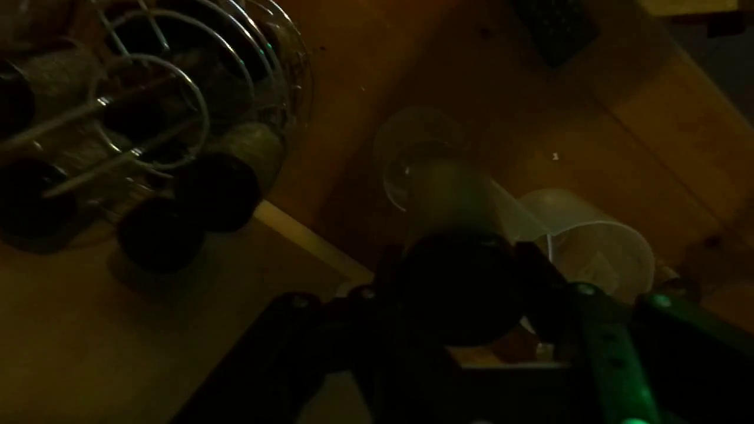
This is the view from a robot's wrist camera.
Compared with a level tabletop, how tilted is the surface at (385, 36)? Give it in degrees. Around 0 deg.
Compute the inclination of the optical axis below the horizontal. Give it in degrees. Around 65 deg.
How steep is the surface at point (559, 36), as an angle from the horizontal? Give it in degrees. Around 10 deg.
